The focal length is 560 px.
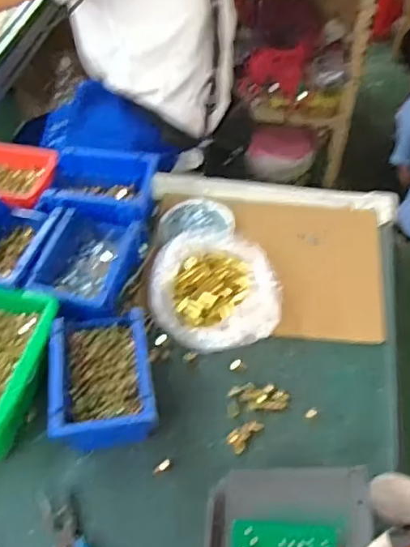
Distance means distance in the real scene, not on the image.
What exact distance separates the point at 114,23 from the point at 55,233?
38.2cm

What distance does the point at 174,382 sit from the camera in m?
0.66

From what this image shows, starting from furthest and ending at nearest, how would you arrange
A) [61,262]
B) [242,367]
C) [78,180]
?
[78,180] > [61,262] > [242,367]

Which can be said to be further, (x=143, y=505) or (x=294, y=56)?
(x=294, y=56)

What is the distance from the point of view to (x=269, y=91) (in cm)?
175.1

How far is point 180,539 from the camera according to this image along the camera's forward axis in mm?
549

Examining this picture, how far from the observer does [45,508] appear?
55.9cm

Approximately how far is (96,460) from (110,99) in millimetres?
639

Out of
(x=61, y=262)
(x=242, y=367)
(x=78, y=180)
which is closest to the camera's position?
(x=242, y=367)

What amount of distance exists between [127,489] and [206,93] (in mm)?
617

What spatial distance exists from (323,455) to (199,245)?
303mm

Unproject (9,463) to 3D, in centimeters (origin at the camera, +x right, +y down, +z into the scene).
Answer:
(-20.7, 20.2, 59.6)

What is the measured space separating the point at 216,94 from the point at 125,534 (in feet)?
2.21

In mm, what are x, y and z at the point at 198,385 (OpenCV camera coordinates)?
(-8, 131, 656)

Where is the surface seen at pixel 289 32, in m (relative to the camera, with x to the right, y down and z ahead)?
(0.268, -0.762, 1.809)

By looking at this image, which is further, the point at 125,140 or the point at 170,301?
the point at 125,140

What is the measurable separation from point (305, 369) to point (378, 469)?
0.440 feet

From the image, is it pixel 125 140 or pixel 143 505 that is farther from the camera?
pixel 125 140

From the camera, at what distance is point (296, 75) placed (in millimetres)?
1705

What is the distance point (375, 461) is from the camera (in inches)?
23.17

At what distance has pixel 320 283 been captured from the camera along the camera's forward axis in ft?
2.42

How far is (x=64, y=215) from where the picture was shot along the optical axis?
0.73 meters

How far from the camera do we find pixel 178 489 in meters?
0.58
